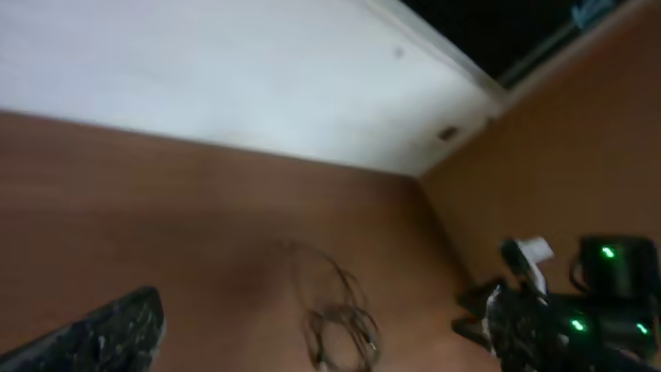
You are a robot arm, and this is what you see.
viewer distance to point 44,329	14.1 inches
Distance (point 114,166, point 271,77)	11.1 inches
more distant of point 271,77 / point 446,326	Point 446,326
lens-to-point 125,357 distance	3.2 inches
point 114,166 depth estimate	20.1 inches
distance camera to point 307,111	27.5 inches
